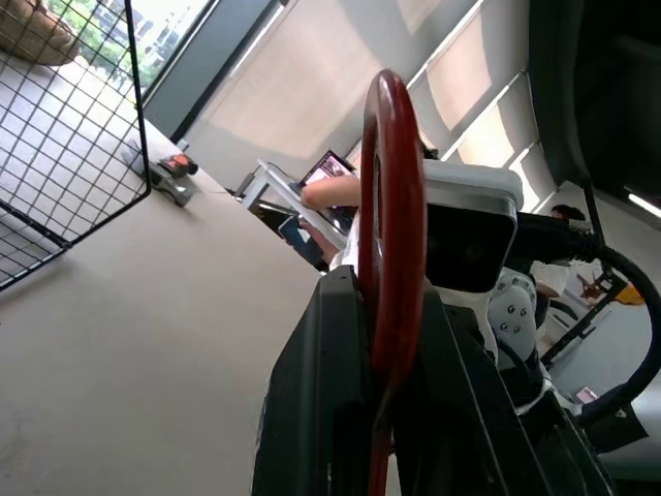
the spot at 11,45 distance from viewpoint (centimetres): 48
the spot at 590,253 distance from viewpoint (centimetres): 17
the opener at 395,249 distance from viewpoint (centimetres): 6
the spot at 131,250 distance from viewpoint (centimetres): 34
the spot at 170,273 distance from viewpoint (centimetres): 35
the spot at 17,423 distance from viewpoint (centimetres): 17
